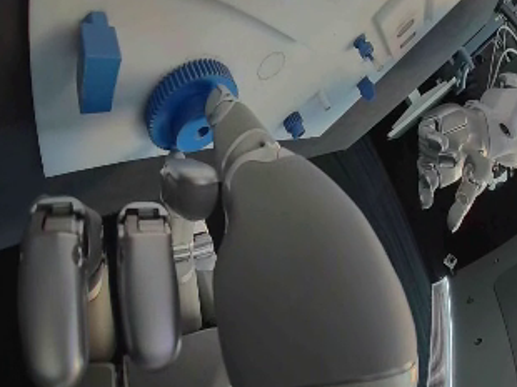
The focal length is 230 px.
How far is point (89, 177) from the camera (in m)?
0.150
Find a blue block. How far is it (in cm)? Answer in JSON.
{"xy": [97, 64], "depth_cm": 5.7}
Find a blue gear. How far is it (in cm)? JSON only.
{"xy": [184, 105], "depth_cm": 11.6}
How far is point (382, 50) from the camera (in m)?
0.211
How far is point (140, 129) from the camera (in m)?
0.136
